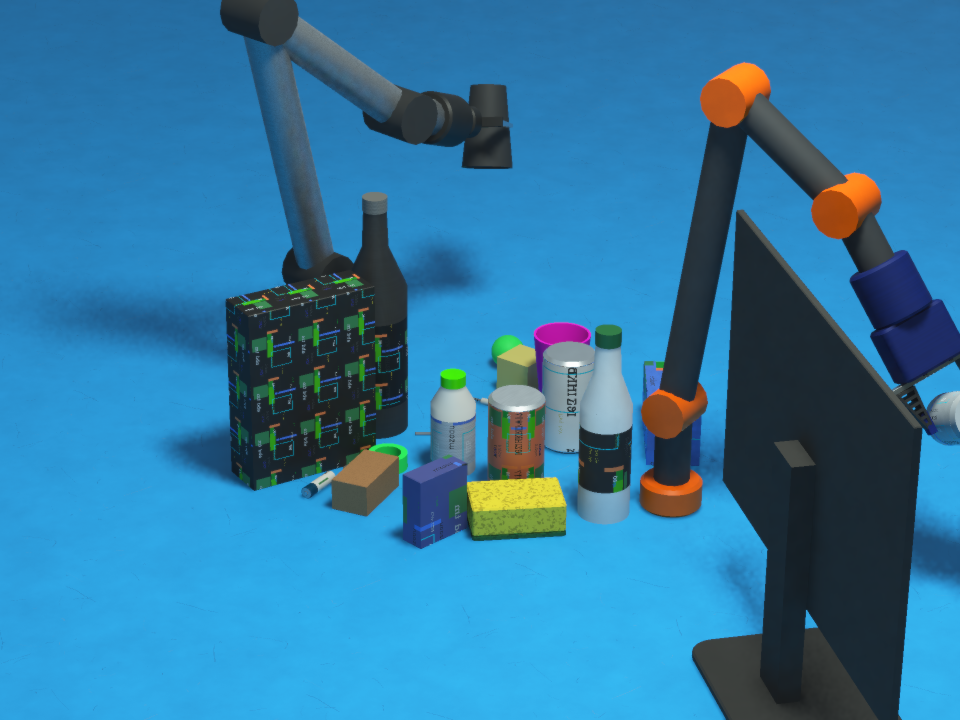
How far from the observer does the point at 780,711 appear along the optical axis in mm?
2760

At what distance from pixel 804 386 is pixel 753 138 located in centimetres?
35.7

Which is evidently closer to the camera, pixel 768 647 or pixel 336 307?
pixel 768 647

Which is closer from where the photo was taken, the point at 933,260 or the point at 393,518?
the point at 393,518

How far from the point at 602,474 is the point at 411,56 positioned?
5.420 ft

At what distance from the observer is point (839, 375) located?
2.58 metres

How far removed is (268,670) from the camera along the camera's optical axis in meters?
2.84

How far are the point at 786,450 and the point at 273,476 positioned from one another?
751 mm

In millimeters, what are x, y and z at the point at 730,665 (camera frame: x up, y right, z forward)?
(-317, 260, 2839)

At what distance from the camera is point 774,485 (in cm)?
271.5

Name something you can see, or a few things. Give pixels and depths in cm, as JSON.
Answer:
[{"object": "can", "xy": [516, 433], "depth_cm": 314.0}]

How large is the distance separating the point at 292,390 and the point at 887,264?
721mm

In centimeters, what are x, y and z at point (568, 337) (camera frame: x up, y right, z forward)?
(2.8, 10.9, 338.3)

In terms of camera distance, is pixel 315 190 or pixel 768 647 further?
pixel 315 190

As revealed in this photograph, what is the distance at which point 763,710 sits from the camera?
9.060 ft

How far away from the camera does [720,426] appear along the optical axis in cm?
336.0

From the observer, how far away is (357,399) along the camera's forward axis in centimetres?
323.0

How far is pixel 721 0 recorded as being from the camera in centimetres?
489.6
